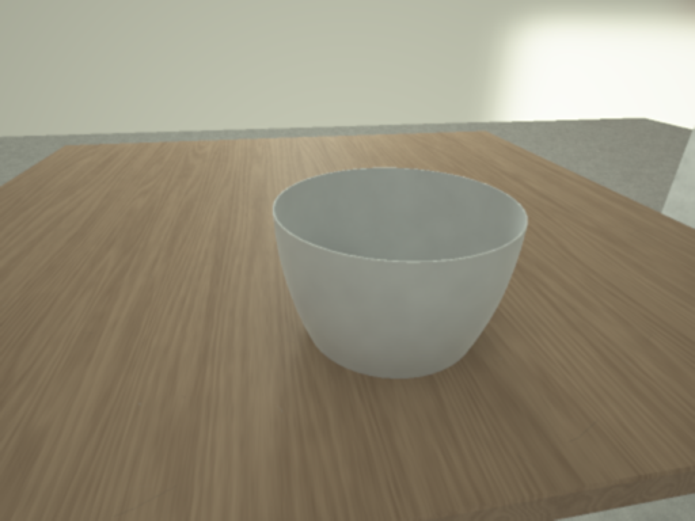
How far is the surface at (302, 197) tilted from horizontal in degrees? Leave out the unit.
87
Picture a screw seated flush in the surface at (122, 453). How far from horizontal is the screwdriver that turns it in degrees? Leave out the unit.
90
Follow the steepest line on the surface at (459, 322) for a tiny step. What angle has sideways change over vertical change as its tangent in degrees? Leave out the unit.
11
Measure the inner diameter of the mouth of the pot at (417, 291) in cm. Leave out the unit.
19.4
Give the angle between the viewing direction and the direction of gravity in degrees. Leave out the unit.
61
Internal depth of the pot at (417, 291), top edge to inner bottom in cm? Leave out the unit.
11.1
